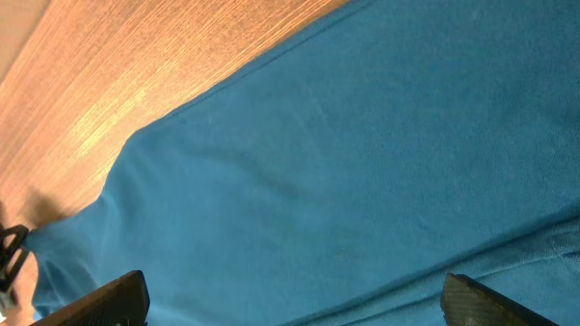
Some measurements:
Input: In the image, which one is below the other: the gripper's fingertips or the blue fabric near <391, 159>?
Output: the gripper's fingertips
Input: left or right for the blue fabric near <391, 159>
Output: right
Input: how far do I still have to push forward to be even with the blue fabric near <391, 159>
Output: 5.6 inches
